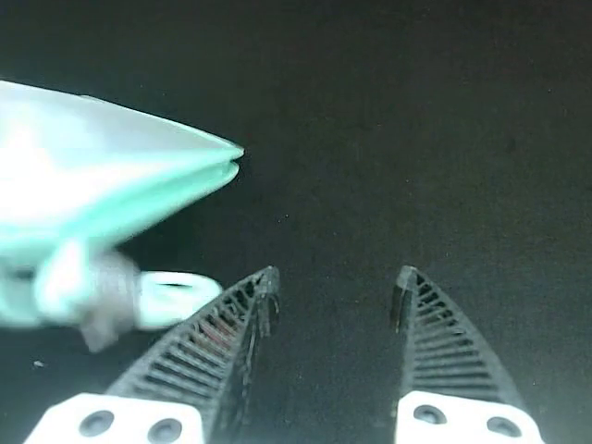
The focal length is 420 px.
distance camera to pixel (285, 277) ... 29.2 cm
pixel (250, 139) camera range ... 30.9 cm
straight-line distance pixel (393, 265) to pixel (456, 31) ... 18.4 cm
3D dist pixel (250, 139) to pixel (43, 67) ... 17.2 cm
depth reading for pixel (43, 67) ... 32.3 cm
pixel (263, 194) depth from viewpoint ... 30.2 cm
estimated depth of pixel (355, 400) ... 27.9 cm
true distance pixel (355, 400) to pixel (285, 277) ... 9.4 cm
